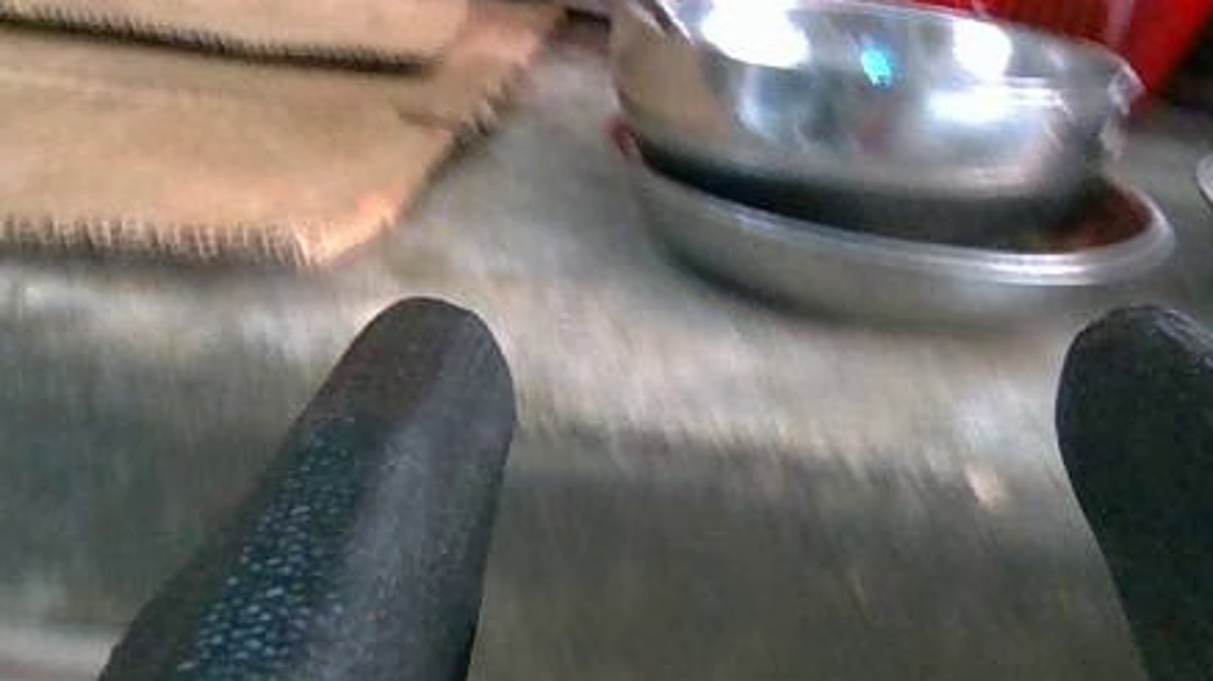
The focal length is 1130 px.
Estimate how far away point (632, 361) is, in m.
0.260
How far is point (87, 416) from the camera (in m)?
0.233
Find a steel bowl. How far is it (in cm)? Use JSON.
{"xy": [848, 112], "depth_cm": 27.3}
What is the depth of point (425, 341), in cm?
9.0
